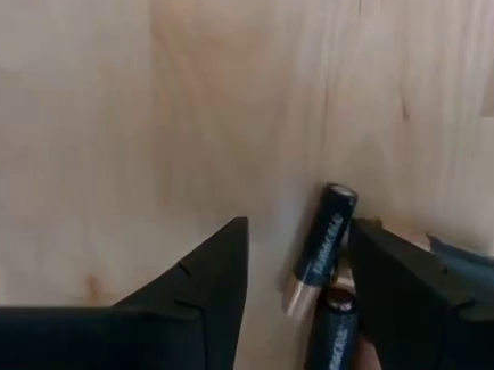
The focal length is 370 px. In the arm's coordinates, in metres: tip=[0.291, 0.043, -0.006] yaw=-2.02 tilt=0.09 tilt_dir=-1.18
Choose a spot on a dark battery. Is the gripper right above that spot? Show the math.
Dark battery: at (319, 249)
Spot straight below the gripper: (303, 229)
Gap right in the image ≈ 0.004 m
Gap up in the image ≈ -0.005 m
Image right, in the arm's axes = (cos(yaw), sin(yaw)) = (cos(-2.02), sin(-2.02)) = (-0.434, -0.901)
Image up, in the arm's axes = (-sin(yaw), cos(yaw)) = (0.901, -0.434)
Move = gap right × image right + gap up × image up = 0.004 × (-0.434, -0.901) + (-0.005) × (0.901, -0.434) = (-0.006, -0.001) m
New position = tip + move = (0.291, 0.043) + (-0.006, -0.001) = (0.285, 0.042) m
Length of the move = √((-0.006)² + (-0.001)²) = 0.006 m
Lined up (within 0.02 m)? 0.006 < 0.02, so yes
